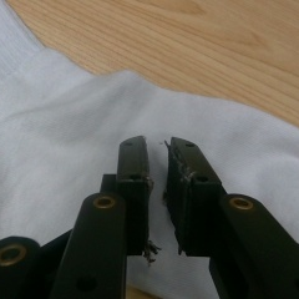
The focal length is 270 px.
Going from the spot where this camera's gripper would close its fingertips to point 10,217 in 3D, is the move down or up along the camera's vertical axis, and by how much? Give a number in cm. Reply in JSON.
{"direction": "down", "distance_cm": 2.0}

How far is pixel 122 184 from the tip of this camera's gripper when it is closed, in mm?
39

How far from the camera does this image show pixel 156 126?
0.397 ft

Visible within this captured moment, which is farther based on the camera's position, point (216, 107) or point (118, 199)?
point (216, 107)

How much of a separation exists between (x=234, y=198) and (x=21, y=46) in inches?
4.59

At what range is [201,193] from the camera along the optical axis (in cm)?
7.4

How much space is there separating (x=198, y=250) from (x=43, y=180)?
67 millimetres

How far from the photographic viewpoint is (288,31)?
0.498 feet

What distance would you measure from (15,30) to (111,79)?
5.4 cm

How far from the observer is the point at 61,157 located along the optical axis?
112 millimetres

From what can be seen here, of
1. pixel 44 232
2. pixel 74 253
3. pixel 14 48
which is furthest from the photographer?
pixel 14 48

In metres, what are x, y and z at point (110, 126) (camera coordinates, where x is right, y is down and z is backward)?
(-0.018, -0.010, -0.120)

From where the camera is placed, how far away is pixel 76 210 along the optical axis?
0.339 feet

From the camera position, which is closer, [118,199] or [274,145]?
[118,199]

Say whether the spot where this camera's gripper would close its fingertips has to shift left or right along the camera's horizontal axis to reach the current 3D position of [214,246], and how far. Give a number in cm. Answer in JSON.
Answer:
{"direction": "right", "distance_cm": 1.7}

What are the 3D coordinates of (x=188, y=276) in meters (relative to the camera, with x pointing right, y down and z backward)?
(0.013, 0.041, -0.089)

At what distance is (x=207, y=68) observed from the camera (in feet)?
0.45

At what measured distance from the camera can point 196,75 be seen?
13.4 cm

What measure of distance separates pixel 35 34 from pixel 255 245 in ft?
0.43

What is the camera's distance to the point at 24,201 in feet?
0.34

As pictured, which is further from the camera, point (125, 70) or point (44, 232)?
point (125, 70)

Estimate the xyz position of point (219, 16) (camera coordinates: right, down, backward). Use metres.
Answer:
(0.038, -0.071, -0.148)

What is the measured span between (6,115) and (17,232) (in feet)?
0.17

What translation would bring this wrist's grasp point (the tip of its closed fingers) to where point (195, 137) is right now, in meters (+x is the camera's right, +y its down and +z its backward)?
(0.020, -0.012, -0.011)

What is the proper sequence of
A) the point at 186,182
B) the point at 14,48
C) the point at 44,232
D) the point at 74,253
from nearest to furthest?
the point at 74,253, the point at 186,182, the point at 44,232, the point at 14,48

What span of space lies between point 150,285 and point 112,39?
4.37 inches

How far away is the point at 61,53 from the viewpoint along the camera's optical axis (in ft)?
0.42
